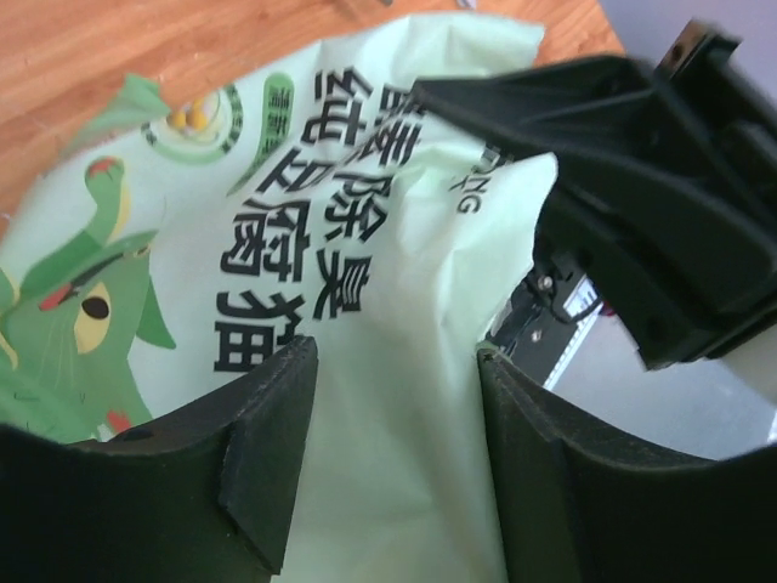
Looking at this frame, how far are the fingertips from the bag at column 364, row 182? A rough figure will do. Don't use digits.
Two inches.
